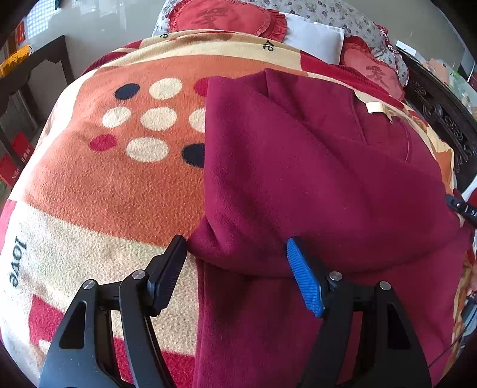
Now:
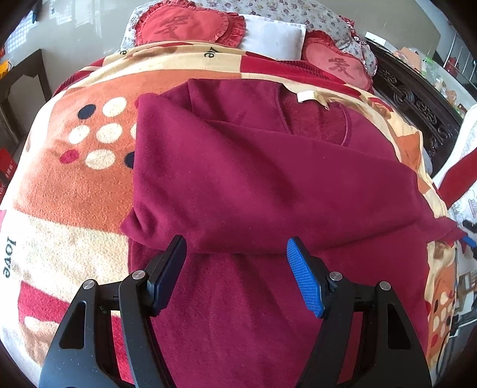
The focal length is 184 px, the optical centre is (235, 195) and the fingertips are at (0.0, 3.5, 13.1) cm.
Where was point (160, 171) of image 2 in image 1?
[245, 175]
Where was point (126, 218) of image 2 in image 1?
[194, 231]
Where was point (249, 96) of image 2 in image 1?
[327, 99]
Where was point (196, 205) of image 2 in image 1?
[290, 220]
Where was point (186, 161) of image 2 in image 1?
[275, 165]
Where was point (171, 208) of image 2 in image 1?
[261, 224]
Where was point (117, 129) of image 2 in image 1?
[169, 115]
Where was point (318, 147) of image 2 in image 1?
[389, 163]
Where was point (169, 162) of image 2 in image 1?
[255, 165]
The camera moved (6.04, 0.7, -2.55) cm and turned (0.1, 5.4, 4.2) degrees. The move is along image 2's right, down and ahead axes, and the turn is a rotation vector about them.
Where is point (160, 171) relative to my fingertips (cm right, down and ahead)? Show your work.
In image 1: (245, 175)
Lens distortion: small
Corrected for the turn = (245, 175) rotated by (-0.1, -5.4, -4.2) degrees = (226, 175)
Disparity in x = 226 - 160 = 66 px
Pixels from centre = 226 - 235 = -9 px
Depth = (focal length * move right - pixels from centre * move ahead) / disparity = (184 * 6.04 - (-9) * (-2.55)) / 66 = (1111.36 - 22.95) / 66 = 1088.41 / 66 = 16.5 cm
Right of the camera ≈ -7.2 cm
Down from the camera ≈ -2.3 cm
Offset = (right, down, depth) - fingertips = (-7.2, -2.3, 16.5) - (0.0, 3.5, 13.1) = (-7.2, -5.8, 3.4) cm
Between the fingers? no
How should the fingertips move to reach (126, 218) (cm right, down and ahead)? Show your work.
In image 1: (194, 231)
Lens distortion: too large to triangulate
Depth by eye ≈ 13.8 cm
Right of the camera ≈ -9.4 cm
Down from the camera ≈ 2.0 cm
Offset = (right, down, depth) - fingertips = (-9.4, 2.0, 13.8) - (0.0, 3.5, 13.1) = (-9.4, -1.5, 0.7) cm
Between the fingers? no
